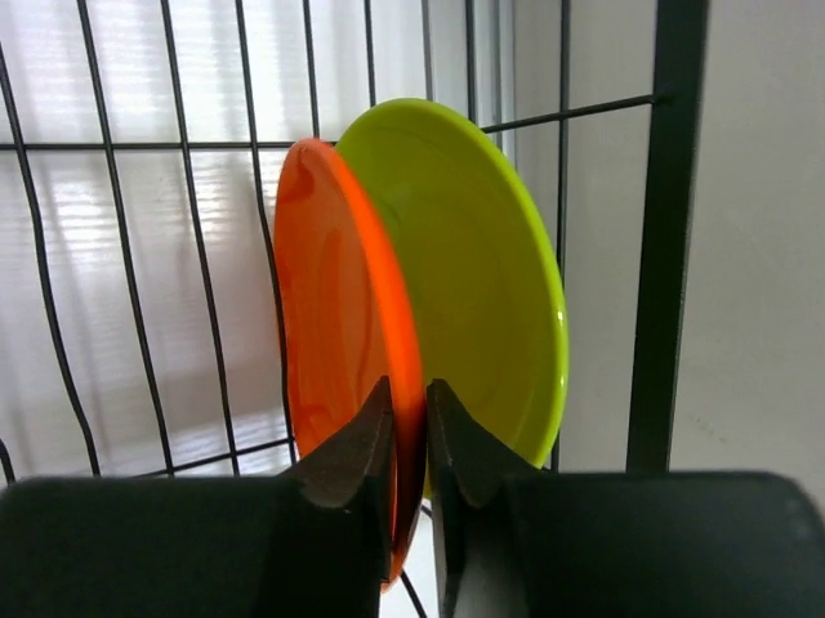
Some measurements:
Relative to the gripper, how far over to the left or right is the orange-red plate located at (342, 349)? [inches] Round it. 1 left
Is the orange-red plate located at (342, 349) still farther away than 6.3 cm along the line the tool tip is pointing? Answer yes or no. No.
